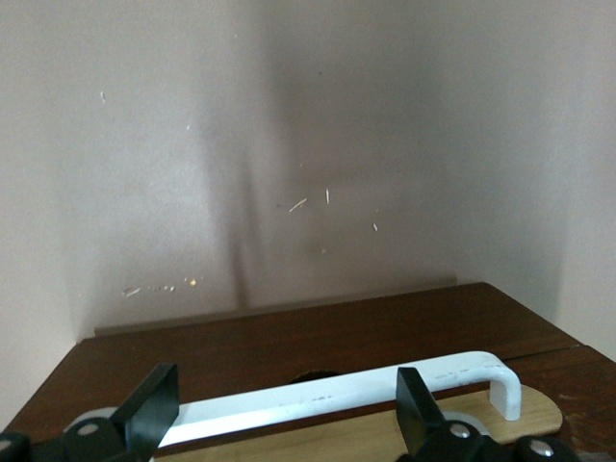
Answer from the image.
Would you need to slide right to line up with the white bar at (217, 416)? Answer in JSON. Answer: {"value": false}
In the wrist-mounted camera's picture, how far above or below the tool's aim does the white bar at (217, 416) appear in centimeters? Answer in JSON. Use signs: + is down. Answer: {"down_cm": 0.9}
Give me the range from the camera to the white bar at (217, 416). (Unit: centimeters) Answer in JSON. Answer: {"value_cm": 14.8}
